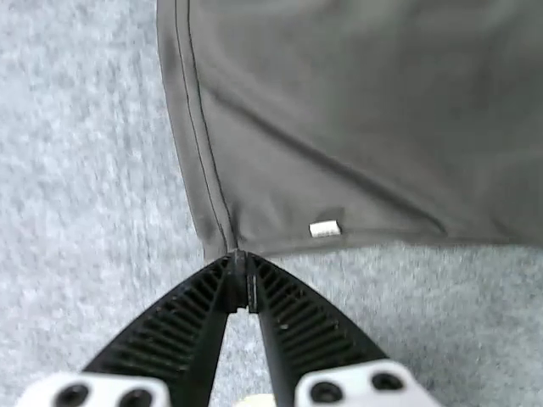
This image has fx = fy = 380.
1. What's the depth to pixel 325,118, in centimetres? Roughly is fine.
The z-distance from the camera to pixel 325,118 is 21 centimetres.
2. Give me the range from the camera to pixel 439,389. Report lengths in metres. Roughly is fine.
Pixel 439,389 lies at roughly 0.24 metres from the camera.
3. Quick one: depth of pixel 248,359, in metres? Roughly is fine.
From the viewpoint of this photo, pixel 248,359 is 0.24 metres away.
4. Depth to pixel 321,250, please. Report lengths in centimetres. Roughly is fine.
Pixel 321,250 lies at roughly 23 centimetres from the camera.
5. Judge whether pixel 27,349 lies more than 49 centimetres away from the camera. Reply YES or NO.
NO
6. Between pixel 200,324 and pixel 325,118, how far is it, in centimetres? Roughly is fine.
A straight line from pixel 325,118 to pixel 200,324 would be 15 centimetres long.
